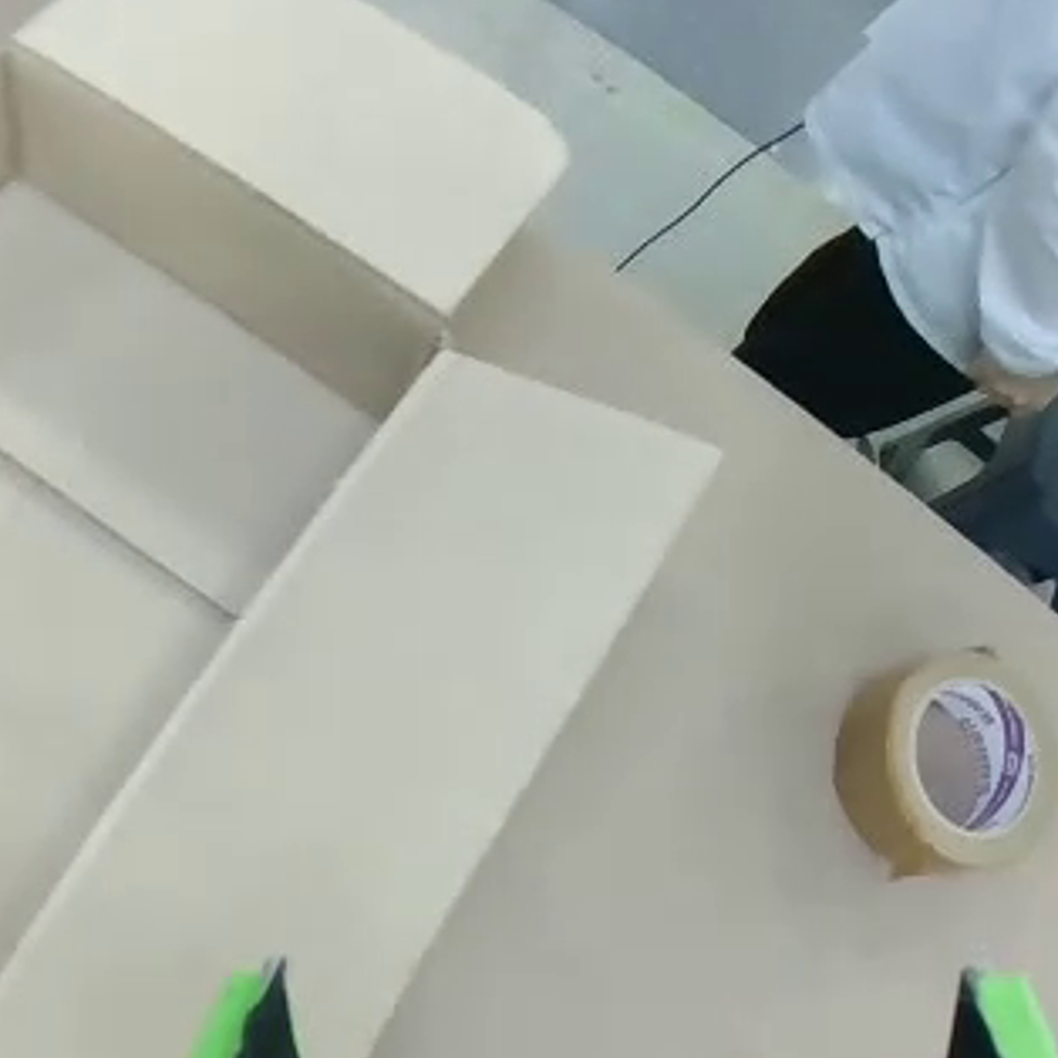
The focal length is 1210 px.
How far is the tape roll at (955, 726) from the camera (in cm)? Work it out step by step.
True span ~ 10.5 cm
Edge pixels: (912, 670), (978, 869)
Span in pixels = sqrt((978 - 912)**2 + (869 - 670)**2) = 210 px
Distance = focal length * true span / span in pixels = 1210 * 10.5 / 210 = 60.5 cm
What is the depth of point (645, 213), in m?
1.744
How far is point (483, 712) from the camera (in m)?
0.412
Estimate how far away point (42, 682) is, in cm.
49.8
